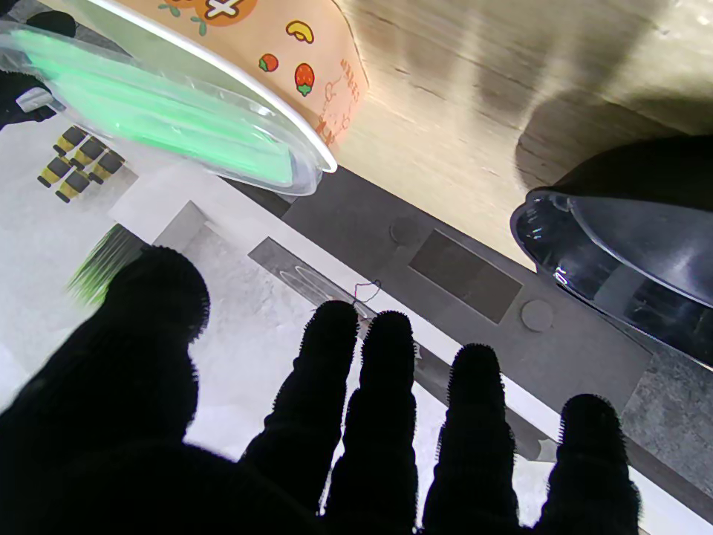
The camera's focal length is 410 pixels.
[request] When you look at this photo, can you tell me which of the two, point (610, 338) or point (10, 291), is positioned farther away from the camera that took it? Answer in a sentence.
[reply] Point (10, 291) is the farther one.
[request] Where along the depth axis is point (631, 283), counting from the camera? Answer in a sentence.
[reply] Point (631, 283) sits about 25.4 centimeters away.
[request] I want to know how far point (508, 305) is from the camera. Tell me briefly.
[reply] Depth: 48.9 centimeters.
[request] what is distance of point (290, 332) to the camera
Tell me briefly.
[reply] 50.3 centimeters, roughly.
